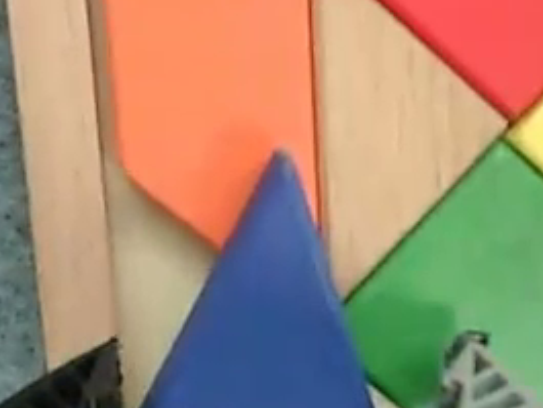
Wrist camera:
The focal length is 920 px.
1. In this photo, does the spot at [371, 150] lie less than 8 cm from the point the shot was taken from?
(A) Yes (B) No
(B) No
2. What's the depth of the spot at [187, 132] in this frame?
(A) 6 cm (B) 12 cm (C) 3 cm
(B) 12 cm
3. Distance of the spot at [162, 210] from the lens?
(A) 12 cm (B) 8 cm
(A) 12 cm
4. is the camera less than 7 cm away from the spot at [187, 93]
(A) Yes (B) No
(B) No
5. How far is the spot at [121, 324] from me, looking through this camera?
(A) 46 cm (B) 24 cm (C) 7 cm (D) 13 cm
(D) 13 cm
